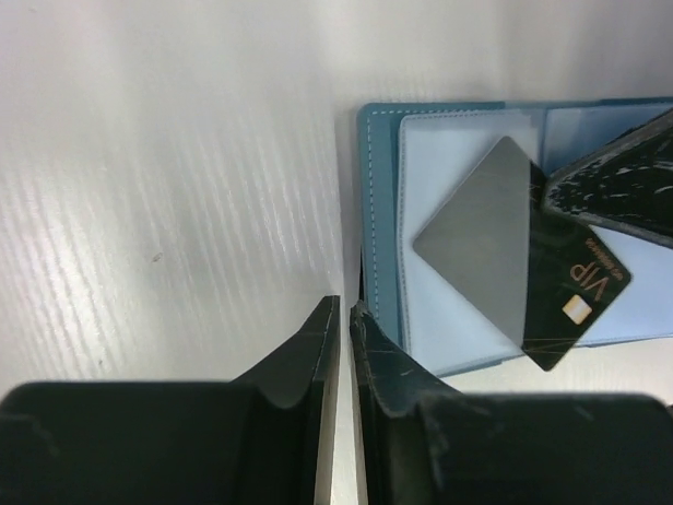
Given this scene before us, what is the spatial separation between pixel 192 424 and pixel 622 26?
208 mm

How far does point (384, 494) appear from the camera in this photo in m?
0.063

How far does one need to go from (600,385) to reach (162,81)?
8.85 inches

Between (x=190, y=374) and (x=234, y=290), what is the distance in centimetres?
3.5

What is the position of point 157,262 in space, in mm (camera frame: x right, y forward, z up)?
(-61, 146, -4)

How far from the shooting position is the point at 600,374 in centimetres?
19.8

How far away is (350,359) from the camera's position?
16.5 centimetres

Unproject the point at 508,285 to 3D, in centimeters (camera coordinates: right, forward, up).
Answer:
(6.7, 16.5, -1.3)

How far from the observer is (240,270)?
0.152 metres

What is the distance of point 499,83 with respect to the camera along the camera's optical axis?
0.160 m

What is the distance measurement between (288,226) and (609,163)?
108 mm

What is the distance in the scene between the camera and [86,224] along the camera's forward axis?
0.139 m

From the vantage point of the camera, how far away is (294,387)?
0.075 m

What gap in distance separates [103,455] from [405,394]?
0.168 ft

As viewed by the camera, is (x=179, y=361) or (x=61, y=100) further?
(x=179, y=361)

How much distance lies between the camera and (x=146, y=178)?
0.460 ft

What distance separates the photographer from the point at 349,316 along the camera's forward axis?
0.538ft

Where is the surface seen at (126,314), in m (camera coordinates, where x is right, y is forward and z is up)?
(-0.073, 0.147, -0.021)

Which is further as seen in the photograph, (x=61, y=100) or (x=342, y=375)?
(x=342, y=375)

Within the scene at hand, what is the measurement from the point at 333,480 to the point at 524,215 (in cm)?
13.3

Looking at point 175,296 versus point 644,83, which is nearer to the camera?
point 175,296
